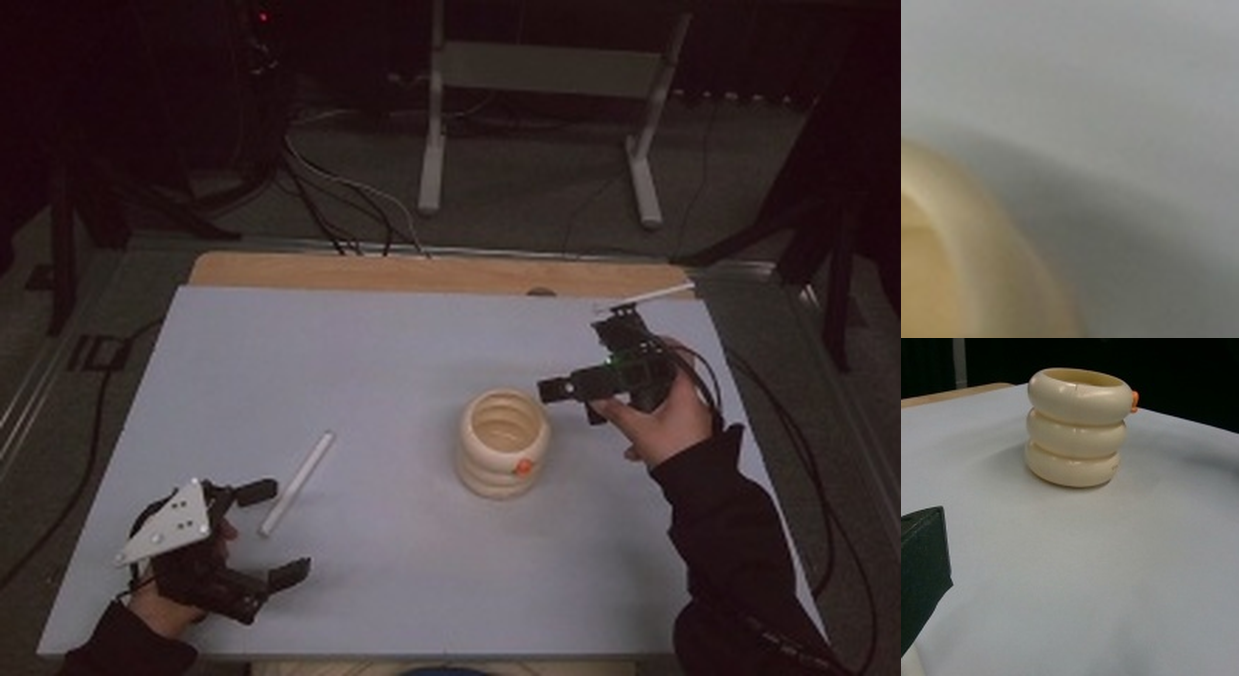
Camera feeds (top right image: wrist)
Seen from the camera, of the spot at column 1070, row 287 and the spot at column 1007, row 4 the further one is the spot at column 1007, row 4.
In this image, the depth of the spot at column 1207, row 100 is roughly 0.261 metres.
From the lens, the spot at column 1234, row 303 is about 0.233 metres away.
